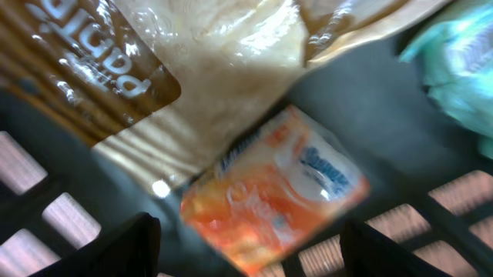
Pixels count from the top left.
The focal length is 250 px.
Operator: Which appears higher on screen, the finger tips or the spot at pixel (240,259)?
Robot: the finger tips
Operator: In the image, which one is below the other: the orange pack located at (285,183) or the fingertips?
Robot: the fingertips
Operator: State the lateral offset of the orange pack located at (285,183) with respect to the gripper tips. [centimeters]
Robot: right 1.7 cm
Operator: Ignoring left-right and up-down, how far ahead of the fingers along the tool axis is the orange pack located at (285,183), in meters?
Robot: 0.016 m
